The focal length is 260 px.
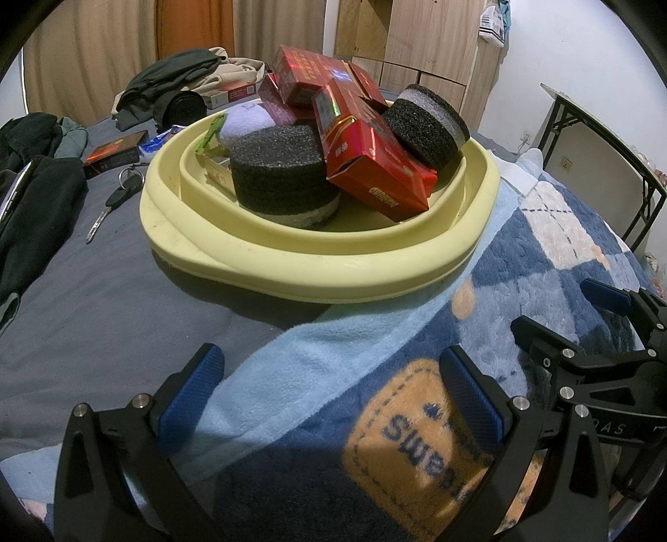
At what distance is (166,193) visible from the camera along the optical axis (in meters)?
0.11

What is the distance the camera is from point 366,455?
0.07 m

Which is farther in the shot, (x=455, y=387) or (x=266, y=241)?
(x=266, y=241)

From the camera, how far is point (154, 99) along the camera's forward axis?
27.8cm

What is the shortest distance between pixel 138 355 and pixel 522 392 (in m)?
0.19

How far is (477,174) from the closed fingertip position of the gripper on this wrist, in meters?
0.16

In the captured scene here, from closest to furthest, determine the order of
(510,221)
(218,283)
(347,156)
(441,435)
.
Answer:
(441,435) → (347,156) → (218,283) → (510,221)

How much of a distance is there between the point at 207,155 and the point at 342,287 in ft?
0.54

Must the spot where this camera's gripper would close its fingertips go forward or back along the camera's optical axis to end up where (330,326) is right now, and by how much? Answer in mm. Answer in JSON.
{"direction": "back", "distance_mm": 31}

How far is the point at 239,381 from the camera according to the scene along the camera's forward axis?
87 mm

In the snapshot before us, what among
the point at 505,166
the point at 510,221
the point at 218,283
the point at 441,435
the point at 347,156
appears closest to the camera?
the point at 441,435

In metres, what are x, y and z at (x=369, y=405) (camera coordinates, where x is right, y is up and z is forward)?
(0.015, -0.049, 0.087)

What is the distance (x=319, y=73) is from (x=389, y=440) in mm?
206

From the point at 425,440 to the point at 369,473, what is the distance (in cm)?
2.5

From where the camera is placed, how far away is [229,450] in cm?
7.1

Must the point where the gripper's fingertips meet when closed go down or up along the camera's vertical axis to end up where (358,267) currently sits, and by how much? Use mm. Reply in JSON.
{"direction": "up", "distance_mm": 37}

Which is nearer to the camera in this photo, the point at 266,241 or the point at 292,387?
the point at 292,387

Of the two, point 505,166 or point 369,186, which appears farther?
point 505,166

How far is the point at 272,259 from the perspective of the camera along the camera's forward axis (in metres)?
0.09

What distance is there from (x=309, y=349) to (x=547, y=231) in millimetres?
217

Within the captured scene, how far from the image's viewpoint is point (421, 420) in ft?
0.28

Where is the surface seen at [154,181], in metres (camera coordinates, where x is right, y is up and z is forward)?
(-0.106, 0.056, 0.121)

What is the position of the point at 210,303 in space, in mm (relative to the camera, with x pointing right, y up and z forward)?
(-58, -14, 116)

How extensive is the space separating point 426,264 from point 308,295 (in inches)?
1.81

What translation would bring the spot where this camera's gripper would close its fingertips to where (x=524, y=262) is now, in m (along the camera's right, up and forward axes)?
(0.133, 0.042, 0.008)

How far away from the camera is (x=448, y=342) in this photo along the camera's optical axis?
10.6 centimetres

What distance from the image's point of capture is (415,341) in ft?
0.34
